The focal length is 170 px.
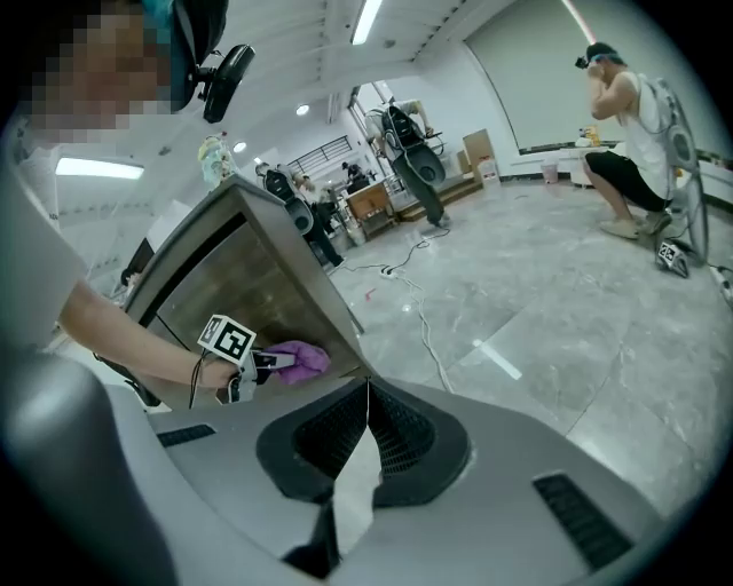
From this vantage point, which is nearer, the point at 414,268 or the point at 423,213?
the point at 414,268

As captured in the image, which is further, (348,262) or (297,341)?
(348,262)

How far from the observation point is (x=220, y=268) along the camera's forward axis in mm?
294

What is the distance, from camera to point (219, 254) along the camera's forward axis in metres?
0.284

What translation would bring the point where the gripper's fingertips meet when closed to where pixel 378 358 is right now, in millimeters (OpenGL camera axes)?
(51, -243, -643)

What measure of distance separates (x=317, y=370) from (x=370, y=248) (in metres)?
2.051

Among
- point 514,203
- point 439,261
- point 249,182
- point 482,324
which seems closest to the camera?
point 249,182

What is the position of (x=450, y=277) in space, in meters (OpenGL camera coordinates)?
(0.488, 0.093, -0.973)

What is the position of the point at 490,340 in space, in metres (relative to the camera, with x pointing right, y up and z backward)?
(0.450, -0.175, -0.551)

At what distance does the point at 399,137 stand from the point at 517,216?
1.249 meters

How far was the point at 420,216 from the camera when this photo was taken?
95.31 inches

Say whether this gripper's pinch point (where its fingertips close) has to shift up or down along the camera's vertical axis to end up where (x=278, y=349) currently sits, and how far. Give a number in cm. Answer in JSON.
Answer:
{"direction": "down", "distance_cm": 7.2}

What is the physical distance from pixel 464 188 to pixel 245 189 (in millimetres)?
3274

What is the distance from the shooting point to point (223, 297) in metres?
0.317

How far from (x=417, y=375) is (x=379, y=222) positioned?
2.649m

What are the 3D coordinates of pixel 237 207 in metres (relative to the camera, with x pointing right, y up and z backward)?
(-0.248, 0.162, -0.263)

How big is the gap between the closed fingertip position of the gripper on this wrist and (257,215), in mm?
344

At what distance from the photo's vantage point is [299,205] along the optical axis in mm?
1913

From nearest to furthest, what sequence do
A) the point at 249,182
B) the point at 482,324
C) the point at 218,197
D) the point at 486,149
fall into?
1. the point at 218,197
2. the point at 249,182
3. the point at 482,324
4. the point at 486,149

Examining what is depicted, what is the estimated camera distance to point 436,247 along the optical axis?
1384 mm

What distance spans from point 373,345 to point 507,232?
124.2 cm

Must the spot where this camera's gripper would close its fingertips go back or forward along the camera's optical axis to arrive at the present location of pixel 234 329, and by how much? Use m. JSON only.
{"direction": "forward", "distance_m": 0.150}

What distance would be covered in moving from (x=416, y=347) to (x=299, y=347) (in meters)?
0.498

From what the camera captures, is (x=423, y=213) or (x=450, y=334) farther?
(x=423, y=213)

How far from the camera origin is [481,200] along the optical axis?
1895 mm

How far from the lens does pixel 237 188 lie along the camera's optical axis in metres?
0.249

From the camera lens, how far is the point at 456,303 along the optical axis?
787mm
